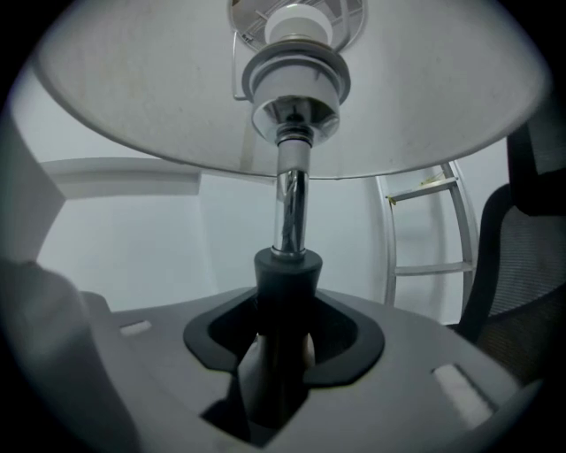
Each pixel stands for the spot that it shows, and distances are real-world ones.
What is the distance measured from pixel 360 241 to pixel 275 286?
896mm

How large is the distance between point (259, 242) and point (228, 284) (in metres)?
0.371

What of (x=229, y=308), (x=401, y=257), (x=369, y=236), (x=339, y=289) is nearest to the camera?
(x=229, y=308)

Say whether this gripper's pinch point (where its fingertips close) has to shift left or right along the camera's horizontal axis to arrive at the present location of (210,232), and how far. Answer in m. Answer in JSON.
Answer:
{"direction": "left", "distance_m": 0.487}

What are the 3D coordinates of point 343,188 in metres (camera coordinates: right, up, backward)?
(0.398, 0.243, -0.868)

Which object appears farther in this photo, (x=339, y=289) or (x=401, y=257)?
(x=339, y=289)

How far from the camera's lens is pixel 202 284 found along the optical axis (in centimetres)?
71.5

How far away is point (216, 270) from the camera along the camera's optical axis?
77.9 cm

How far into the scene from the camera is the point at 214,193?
0.842m

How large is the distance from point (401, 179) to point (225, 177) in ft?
3.775

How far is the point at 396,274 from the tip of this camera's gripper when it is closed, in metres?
0.694

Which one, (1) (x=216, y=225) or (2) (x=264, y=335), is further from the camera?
(1) (x=216, y=225)

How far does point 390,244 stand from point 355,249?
292 mm

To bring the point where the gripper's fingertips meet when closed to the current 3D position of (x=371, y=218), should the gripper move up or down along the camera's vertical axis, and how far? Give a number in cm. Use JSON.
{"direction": "up", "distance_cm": 9.0}

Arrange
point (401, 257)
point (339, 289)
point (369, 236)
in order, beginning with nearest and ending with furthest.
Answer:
point (401, 257)
point (369, 236)
point (339, 289)

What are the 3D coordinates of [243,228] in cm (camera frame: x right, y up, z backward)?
(-30.9, -3.5, -94.3)

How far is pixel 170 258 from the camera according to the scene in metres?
0.611

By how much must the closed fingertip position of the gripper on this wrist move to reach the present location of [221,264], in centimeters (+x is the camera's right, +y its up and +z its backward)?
(-41.8, -21.8, -70.1)

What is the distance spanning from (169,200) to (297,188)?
91.9 centimetres

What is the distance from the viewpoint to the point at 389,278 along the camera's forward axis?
53.6 centimetres

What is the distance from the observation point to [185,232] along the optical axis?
0.701 m

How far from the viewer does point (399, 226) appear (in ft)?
2.082

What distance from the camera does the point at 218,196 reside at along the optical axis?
86.1 cm

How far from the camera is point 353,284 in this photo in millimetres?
849

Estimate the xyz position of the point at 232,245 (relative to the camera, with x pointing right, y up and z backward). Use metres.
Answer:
(-0.372, -0.149, -0.874)

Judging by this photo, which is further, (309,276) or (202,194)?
(202,194)

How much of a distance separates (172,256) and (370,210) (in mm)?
1230
